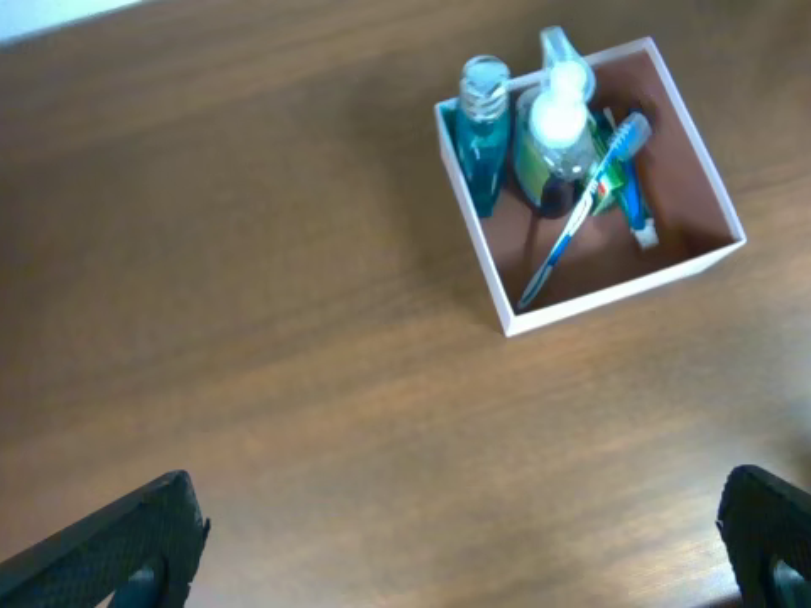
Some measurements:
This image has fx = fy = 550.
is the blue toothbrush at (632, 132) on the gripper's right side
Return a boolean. True
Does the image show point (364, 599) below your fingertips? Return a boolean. True.
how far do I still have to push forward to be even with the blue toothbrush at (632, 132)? 40.3 cm.
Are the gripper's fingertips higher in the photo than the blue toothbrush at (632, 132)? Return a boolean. False.
